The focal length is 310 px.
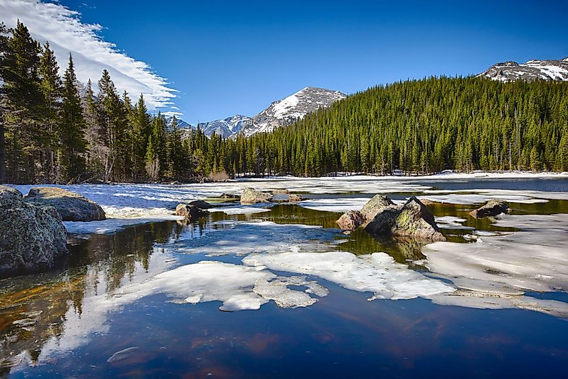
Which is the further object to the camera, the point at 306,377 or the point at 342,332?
the point at 342,332

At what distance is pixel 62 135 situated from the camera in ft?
119

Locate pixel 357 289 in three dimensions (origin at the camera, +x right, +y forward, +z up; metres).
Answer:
(1.58, 6.75, -2.14)

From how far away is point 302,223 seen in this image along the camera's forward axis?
1598 cm

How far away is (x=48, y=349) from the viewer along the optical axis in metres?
4.38

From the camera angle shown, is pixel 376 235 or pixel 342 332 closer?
pixel 342 332

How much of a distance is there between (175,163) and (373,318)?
6746 cm

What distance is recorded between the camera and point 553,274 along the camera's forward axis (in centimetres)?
733

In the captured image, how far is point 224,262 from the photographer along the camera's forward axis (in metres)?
8.79

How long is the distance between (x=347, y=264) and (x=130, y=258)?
632 cm

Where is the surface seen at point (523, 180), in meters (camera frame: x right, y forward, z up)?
(50.62, 66.06, 1.99)

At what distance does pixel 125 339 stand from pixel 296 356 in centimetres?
259

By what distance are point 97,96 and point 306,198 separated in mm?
38108

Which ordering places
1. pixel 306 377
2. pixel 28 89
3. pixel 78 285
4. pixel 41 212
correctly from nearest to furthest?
pixel 306 377
pixel 78 285
pixel 41 212
pixel 28 89

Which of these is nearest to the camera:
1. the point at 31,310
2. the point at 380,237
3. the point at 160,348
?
the point at 160,348

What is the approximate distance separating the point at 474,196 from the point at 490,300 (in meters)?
27.1

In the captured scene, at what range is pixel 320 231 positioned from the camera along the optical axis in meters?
13.5

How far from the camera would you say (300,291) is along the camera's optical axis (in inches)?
264

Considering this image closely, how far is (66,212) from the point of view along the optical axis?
14.7 m

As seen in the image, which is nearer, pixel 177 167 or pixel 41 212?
pixel 41 212

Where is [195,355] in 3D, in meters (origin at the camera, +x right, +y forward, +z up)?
(-1.19, 4.23, -2.24)

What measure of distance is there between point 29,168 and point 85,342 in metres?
50.9

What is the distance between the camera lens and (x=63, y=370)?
12.8 feet
